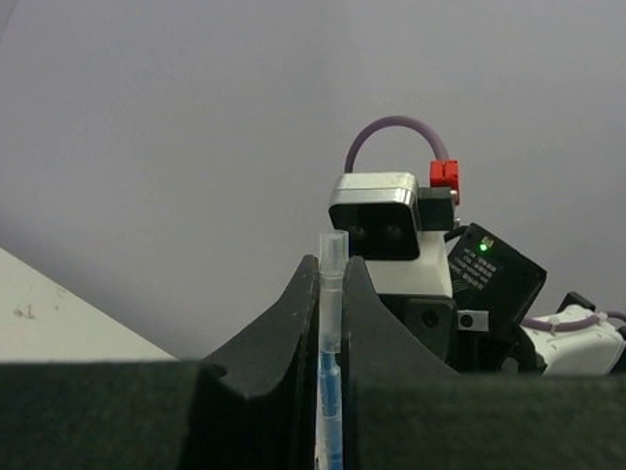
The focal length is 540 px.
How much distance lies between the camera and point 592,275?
0.70m

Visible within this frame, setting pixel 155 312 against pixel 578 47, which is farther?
pixel 155 312

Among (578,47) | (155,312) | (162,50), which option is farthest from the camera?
(155,312)

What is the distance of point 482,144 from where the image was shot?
2.310ft

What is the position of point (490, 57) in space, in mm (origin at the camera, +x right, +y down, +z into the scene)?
(237, -237, 685)

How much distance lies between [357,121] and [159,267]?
1.202 feet

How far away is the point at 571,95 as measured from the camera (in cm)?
67.0

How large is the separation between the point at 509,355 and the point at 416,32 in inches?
19.69

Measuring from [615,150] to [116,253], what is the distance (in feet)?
2.39

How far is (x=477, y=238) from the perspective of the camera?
32.0 centimetres

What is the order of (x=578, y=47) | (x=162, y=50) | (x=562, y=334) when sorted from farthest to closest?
(x=162, y=50), (x=578, y=47), (x=562, y=334)

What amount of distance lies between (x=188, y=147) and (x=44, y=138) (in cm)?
22.9

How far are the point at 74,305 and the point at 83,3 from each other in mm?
437

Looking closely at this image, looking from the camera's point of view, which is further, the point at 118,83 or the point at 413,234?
the point at 118,83

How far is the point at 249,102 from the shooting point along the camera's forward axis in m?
0.76

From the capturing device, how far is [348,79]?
0.73m

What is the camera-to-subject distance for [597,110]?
666 mm

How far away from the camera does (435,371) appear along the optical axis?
3.03 inches

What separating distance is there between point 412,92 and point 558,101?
0.635 ft

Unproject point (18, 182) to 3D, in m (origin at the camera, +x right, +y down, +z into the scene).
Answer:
(-0.450, -0.082, 0.854)

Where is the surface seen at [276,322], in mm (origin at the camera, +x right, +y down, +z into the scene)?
(-7, 16, 103)

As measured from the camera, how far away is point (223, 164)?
784 mm

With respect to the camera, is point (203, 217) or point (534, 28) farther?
point (203, 217)
